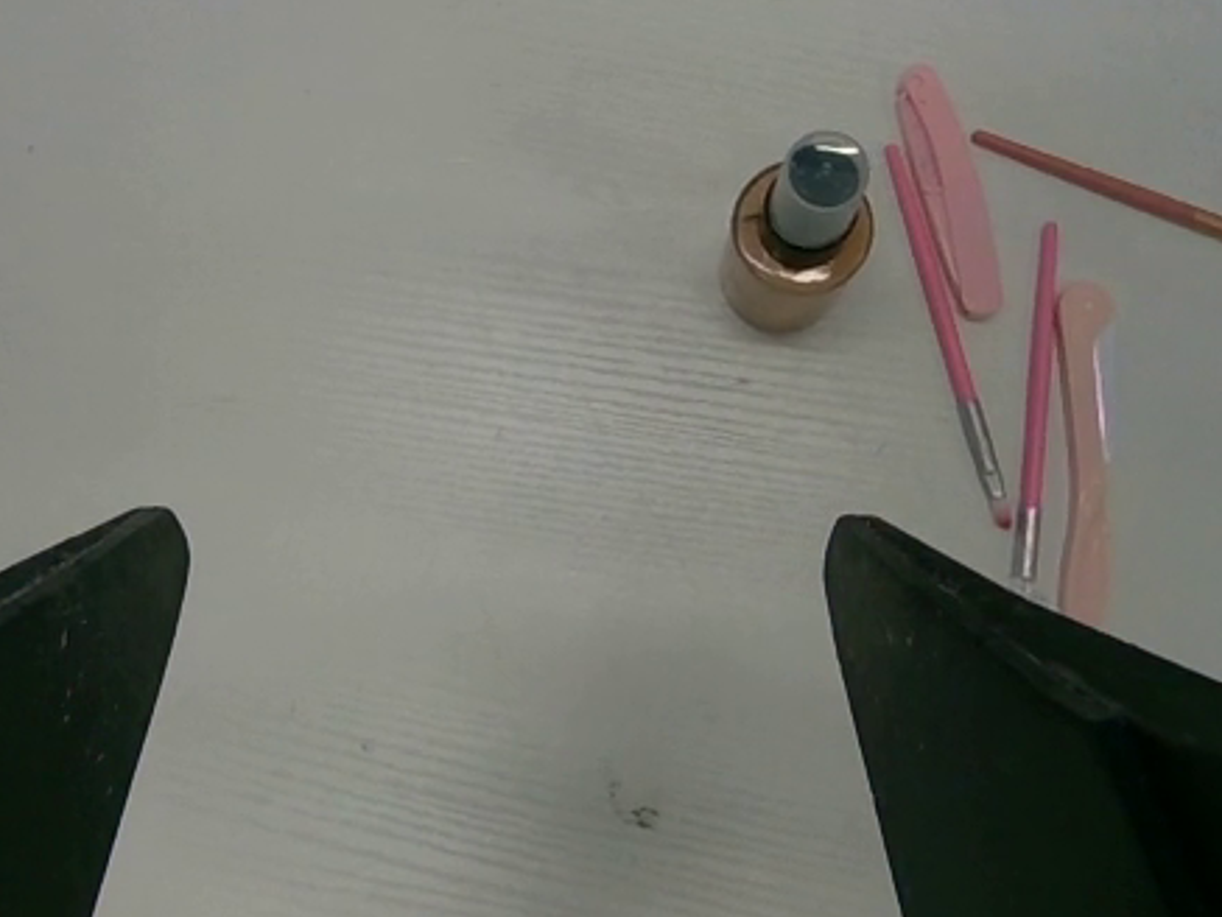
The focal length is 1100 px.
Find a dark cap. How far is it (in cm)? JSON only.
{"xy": [820, 183], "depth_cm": 23.6}
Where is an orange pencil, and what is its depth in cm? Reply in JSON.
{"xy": [1145, 199], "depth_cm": 31.7}
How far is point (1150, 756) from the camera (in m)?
0.071
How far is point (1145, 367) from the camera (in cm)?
31.4
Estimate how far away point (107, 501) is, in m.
0.338
